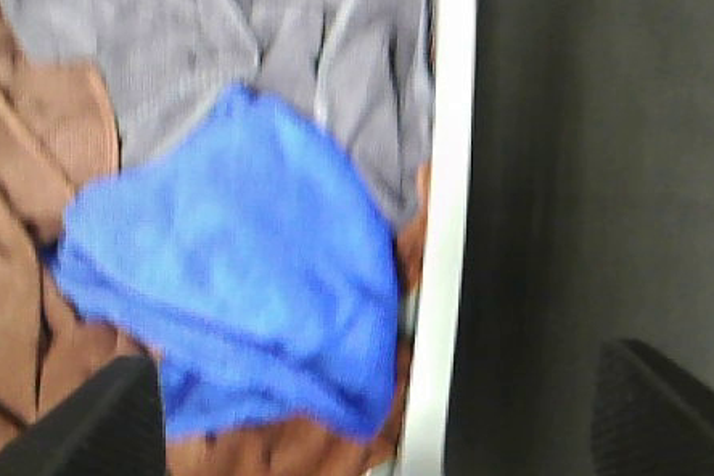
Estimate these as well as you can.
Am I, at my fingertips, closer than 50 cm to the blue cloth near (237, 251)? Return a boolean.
true
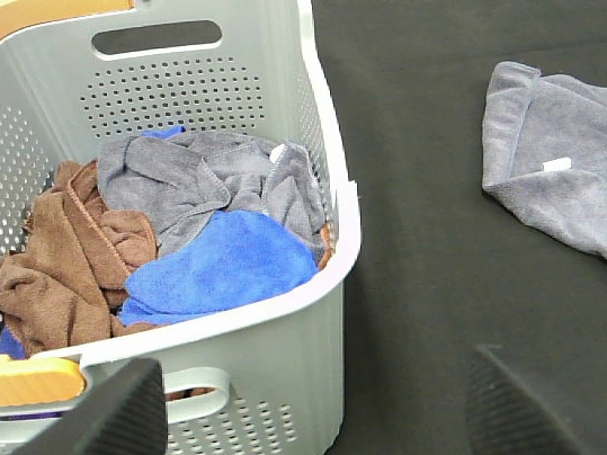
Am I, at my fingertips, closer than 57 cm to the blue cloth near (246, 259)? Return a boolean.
true
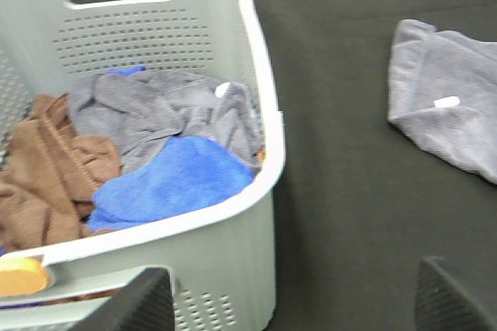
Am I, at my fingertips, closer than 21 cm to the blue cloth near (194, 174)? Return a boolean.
false
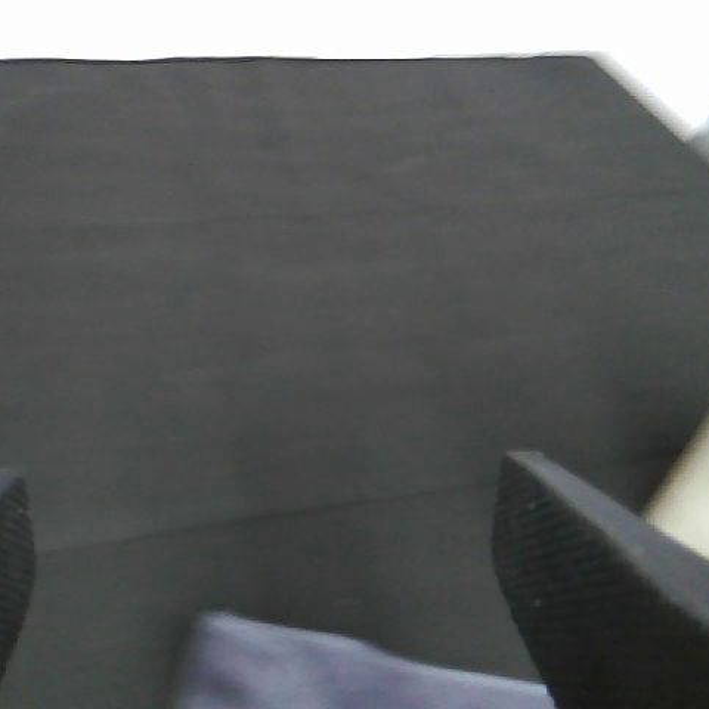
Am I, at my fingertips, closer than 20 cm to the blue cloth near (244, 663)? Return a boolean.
false
